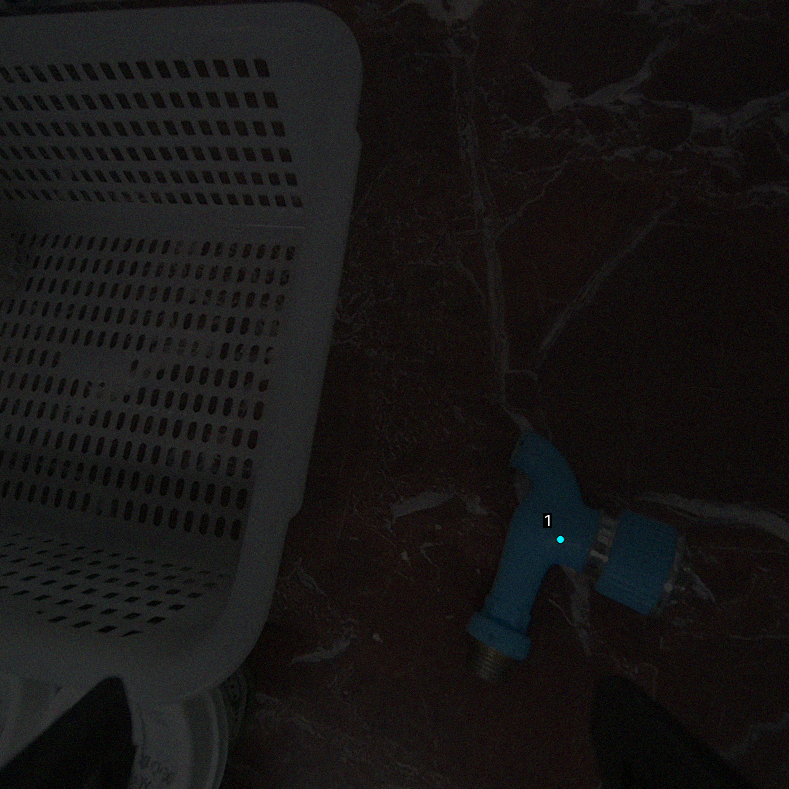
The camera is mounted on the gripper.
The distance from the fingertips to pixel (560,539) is 0.153 m.
